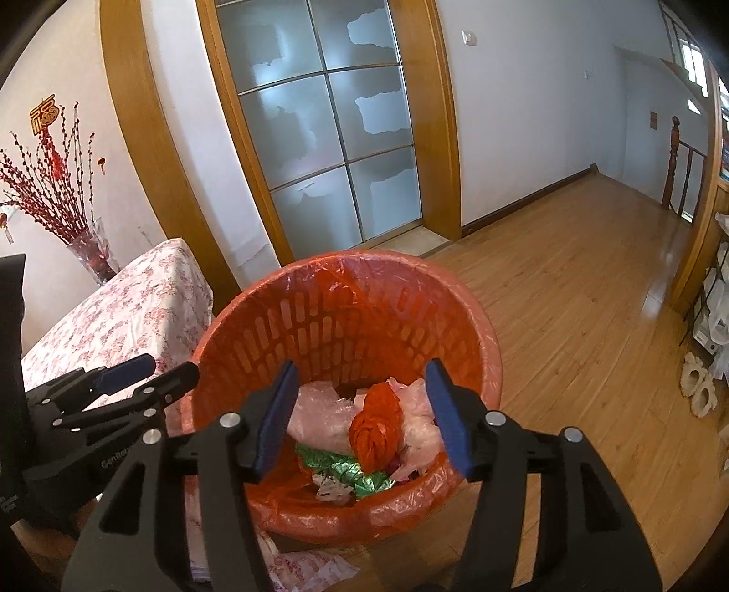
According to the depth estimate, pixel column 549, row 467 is six centimetres from the camera.
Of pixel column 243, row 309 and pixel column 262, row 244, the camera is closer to pixel column 243, row 309.
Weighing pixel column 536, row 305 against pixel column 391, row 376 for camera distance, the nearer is pixel column 391, row 376.
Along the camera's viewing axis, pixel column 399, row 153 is one hundred forty-eight centimetres out.
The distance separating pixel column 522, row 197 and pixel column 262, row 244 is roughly one hundred eighty-nine centimetres.
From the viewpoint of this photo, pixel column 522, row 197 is one hundred eighty-one centimetres away.
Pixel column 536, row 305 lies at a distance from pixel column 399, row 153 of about one hundred twelve centimetres.
